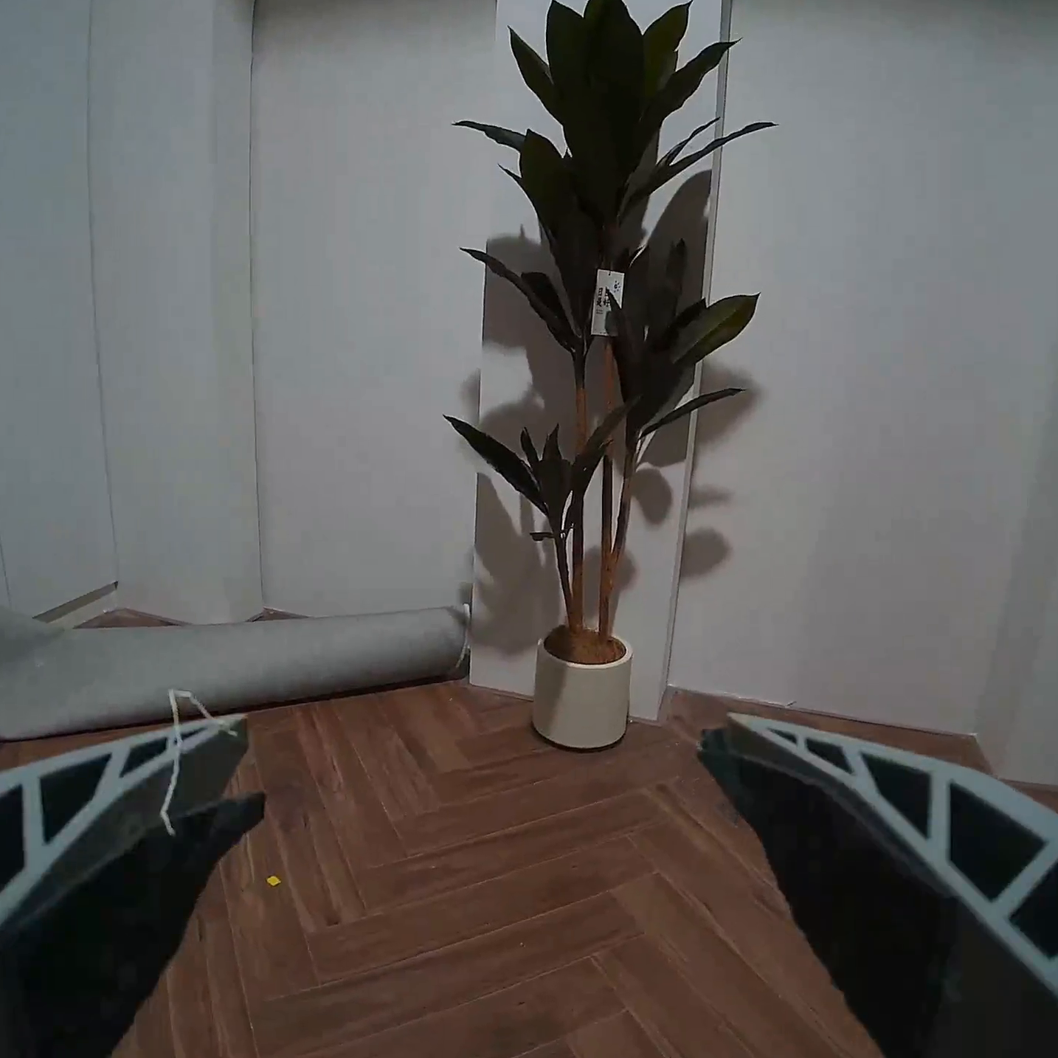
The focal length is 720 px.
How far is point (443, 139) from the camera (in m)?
1.768
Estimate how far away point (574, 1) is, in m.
1.430
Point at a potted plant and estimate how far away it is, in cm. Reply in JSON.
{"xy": [608, 80], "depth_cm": 117.3}
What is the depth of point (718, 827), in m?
1.347
